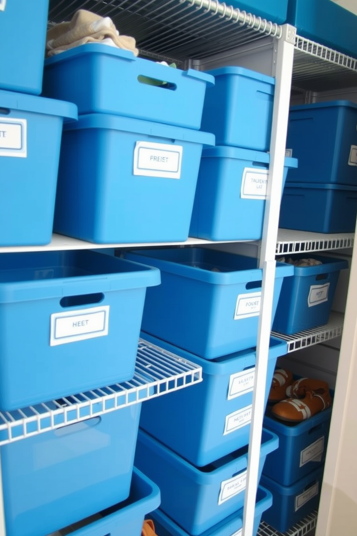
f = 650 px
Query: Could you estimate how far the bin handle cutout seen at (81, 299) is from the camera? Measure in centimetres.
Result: 136.8 centimetres
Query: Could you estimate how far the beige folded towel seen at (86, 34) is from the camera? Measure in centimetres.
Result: 114.2 centimetres
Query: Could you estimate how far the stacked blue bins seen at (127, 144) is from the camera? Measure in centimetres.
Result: 115.4 centimetres
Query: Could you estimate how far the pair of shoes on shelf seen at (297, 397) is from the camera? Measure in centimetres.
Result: 187.3 centimetres
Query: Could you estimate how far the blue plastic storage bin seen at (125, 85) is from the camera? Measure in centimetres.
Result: 113.7 centimetres
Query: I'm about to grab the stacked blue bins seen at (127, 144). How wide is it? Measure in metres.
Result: 0.275 metres
